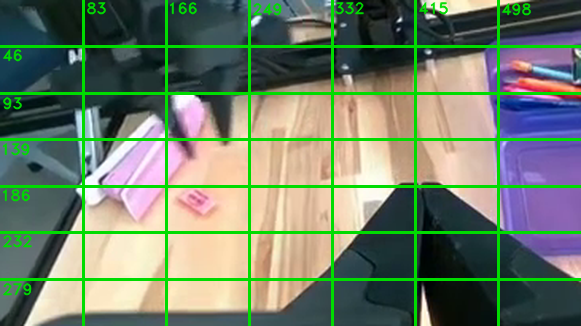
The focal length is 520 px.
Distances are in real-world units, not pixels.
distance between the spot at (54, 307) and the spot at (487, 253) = 53 cm.
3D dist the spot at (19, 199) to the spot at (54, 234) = 161 cm.
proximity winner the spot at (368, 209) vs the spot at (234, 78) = The spot at (234, 78).
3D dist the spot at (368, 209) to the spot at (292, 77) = 25 cm.
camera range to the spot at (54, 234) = 60 cm.
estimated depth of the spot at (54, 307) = 53 cm.
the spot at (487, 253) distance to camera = 7 cm.
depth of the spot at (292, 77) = 67 cm.
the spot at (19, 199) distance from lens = 204 cm.
